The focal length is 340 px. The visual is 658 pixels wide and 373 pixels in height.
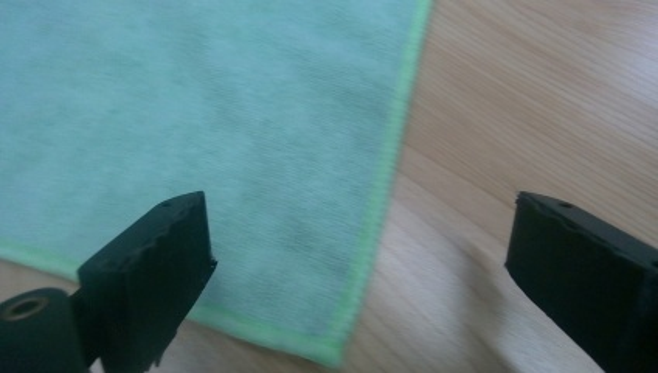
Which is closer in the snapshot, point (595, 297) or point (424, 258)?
point (595, 297)

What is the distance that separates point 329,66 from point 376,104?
32mm

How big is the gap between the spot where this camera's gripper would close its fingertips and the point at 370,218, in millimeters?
14

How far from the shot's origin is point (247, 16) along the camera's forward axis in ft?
0.575

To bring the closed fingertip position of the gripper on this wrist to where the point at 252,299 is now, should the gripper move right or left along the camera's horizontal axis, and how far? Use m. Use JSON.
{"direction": "left", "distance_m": 0.035}

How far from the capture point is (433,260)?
0.378ft

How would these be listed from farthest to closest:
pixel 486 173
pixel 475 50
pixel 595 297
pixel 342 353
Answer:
1. pixel 475 50
2. pixel 486 173
3. pixel 342 353
4. pixel 595 297

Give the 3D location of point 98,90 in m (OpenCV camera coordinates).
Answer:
(-0.111, -0.046, 0.161)

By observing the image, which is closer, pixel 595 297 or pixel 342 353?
pixel 595 297

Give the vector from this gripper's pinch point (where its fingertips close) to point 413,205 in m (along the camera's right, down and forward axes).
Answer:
(0.023, 0.001, 0.012)

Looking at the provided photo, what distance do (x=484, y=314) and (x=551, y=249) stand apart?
4.1 centimetres

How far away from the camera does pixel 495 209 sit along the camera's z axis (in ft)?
0.398

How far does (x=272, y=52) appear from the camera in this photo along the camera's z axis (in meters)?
0.165

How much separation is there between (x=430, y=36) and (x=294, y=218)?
11.0 centimetres

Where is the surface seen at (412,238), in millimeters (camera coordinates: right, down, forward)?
(29, 19, 119)

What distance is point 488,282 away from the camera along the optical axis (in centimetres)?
11.1

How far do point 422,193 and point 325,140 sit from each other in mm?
45

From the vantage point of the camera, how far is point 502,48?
0.155 metres

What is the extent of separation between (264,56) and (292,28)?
2.2 centimetres

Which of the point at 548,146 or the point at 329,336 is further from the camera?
the point at 548,146

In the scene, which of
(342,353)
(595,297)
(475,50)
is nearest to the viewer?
(595,297)

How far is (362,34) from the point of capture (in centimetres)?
16.6

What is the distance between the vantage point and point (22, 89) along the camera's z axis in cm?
16.5

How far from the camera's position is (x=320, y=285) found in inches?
4.51

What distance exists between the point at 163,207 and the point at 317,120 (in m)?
0.081

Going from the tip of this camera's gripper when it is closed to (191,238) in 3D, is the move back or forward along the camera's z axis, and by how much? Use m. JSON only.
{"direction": "back", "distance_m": 0.032}

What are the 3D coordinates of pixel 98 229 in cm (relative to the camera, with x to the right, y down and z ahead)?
(-8.9, 1.7, 13.0)
